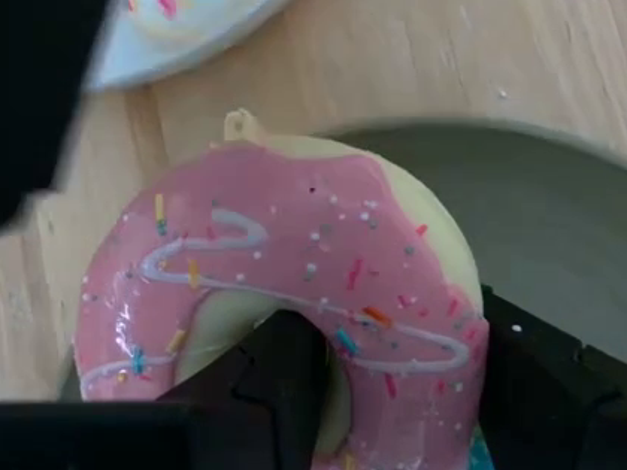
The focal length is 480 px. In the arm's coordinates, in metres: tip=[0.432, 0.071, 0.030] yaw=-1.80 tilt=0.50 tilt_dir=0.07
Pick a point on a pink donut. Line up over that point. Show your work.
Pink donut: pixel (344, 255)
Spot straight below the gripper: (392, 302)
Error right in the image ≈ -0.005 m
Error up in the image ≈ 0.009 m
Image right, in the arm's axes = (cos(yaw), sin(yaw)) = (cos(-1.80), sin(-1.80)) = (-0.227, -0.974)
Image up, in the arm's axes = (-sin(yaw), cos(yaw)) = (0.974, -0.227)
Move = error right × image right + error up × image up = -0.005 × (-0.227, -0.974) + 0.009 × (0.974, -0.227) = (0.010, 0.003) m
Goal = tip + move = (0.432, 0.071) + (0.010, 0.003) = (0.442, 0.074) m
Length of the move = √(0.010² + 0.003²) = 0.010 m
Already lined up (within 0.02 m)? 0.010 < 0.02, so yes
